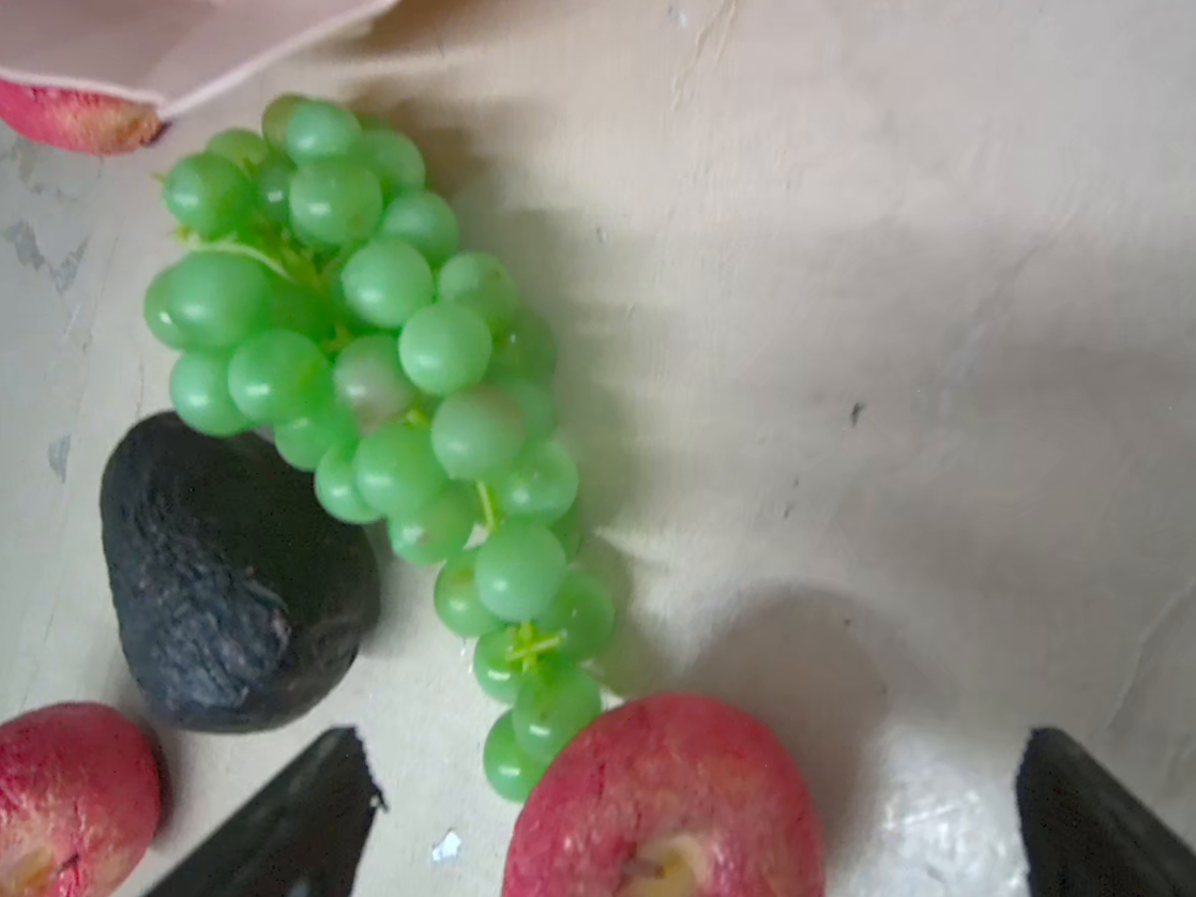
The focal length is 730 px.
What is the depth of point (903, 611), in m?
0.143
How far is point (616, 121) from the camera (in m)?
0.181
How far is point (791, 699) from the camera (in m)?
0.151
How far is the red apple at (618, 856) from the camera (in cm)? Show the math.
Actual size ≈ 5.3 cm
Opposite edges: (508, 856), (822, 856)
Size in pixels = 822 - 508 = 314 px
Depth = focal length · actual size / size in pixels = 730 · 5.3 / 314 = 12.3 cm
